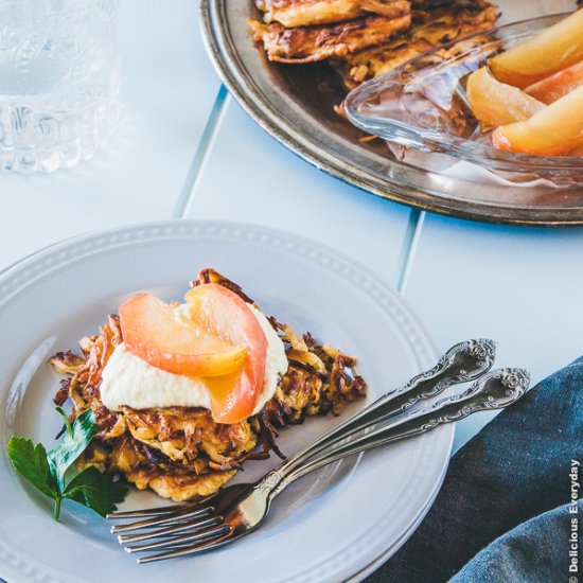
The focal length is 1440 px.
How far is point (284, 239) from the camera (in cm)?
64.7
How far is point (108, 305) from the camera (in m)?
0.624
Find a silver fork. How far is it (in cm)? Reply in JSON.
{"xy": [262, 493], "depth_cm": 55.0}
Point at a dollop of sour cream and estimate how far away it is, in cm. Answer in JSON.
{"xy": [178, 387], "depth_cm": 55.3}
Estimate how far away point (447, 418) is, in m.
0.565
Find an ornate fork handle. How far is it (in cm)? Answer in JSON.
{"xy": [412, 424], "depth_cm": 56.5}
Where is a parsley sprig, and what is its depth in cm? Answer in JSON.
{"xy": [64, 467], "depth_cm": 54.5}
